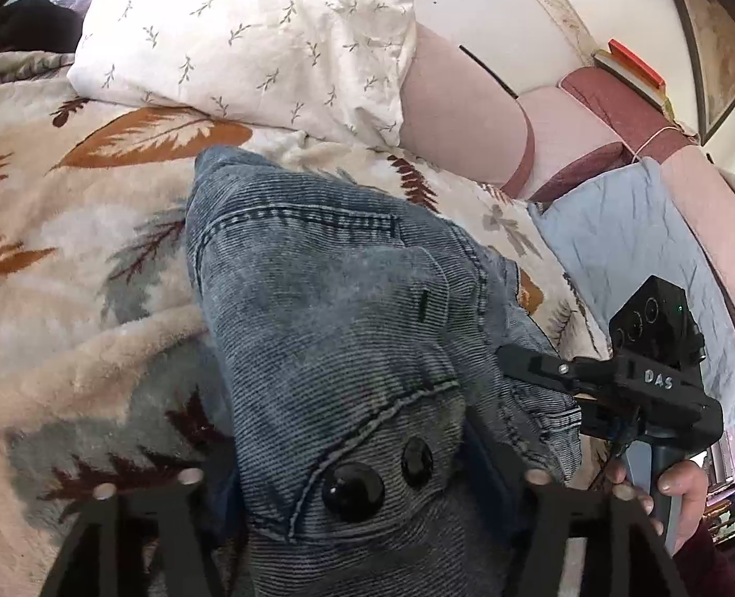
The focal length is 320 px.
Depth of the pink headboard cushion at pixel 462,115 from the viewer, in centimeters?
about 45.9 cm

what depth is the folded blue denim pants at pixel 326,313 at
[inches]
about 3.7 in

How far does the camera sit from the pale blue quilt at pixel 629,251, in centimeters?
about 49.9 cm

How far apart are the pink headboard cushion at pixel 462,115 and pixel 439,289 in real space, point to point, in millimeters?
about 470 mm

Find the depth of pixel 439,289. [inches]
about 5.0 in

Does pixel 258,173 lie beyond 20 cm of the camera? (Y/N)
N

